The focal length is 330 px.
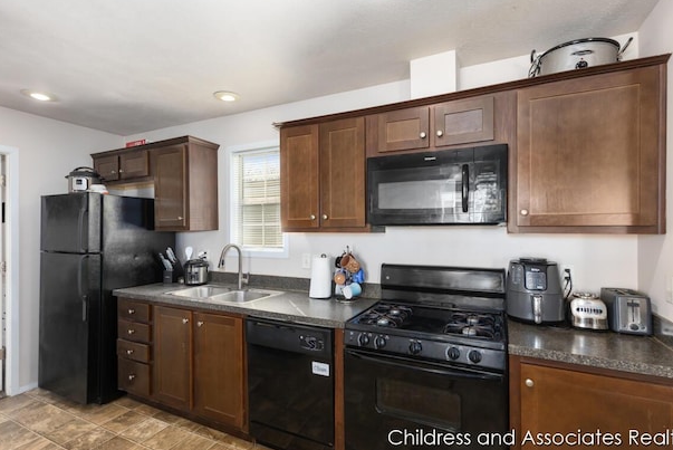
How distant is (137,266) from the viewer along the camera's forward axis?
9.92 feet

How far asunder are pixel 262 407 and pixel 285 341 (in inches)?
19.6

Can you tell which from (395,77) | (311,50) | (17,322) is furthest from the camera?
(17,322)

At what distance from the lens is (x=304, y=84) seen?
8.11ft

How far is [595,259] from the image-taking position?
1.87 m

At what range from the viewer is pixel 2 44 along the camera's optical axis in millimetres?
1912

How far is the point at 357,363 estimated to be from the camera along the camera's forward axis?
178cm

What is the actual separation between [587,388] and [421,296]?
1.03m

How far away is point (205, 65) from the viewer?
2.18 metres

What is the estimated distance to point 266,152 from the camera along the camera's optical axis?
303 centimetres

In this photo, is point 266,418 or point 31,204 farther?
point 31,204

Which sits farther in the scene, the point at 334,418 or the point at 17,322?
the point at 17,322

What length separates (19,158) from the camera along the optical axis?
3025 millimetres

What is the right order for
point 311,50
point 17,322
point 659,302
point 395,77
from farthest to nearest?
point 17,322
point 395,77
point 311,50
point 659,302

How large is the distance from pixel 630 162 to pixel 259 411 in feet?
8.07

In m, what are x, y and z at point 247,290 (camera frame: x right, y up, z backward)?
(-0.78, -0.57, -2.90)

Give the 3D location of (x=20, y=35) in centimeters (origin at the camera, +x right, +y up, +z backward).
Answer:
(-172, 103, -182)

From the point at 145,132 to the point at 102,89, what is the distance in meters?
1.20

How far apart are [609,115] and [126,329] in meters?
3.55

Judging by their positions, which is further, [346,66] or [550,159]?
[346,66]

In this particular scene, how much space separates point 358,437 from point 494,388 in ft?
2.57

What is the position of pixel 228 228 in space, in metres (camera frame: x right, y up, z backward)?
(-1.03, -0.03, -3.17)

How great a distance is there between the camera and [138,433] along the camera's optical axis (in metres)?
2.40
